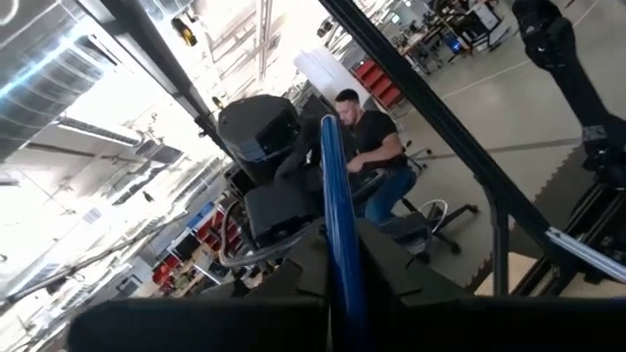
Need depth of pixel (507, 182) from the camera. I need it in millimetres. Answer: Roughly 601 millimetres from the viewpoint.
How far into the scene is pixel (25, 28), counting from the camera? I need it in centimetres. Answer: Pixel (25, 28) sits about 169.2 centimetres away.
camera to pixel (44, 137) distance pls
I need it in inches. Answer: About 119.5 inches from the camera.
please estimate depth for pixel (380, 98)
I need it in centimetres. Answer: Its depth is about 528.1 centimetres.
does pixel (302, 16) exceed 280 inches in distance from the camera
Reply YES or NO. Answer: NO
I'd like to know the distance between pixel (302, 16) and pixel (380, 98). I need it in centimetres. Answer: About 181.4 centimetres apart.
